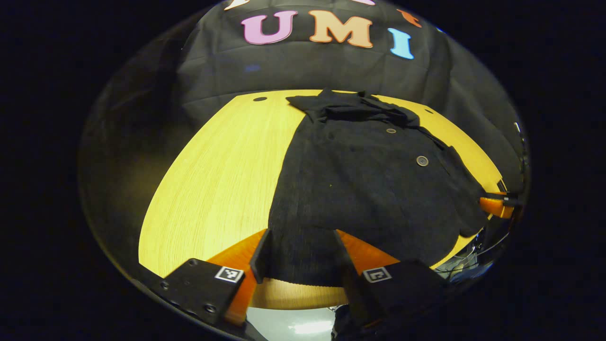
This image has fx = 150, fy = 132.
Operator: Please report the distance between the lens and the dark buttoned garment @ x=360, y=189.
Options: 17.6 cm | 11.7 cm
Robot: 17.6 cm
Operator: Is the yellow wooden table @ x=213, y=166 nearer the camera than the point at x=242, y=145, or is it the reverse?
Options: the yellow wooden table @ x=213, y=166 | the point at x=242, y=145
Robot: the yellow wooden table @ x=213, y=166
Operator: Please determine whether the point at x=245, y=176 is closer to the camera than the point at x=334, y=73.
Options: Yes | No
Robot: Yes
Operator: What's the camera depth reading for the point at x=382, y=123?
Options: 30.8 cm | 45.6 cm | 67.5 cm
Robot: 30.8 cm
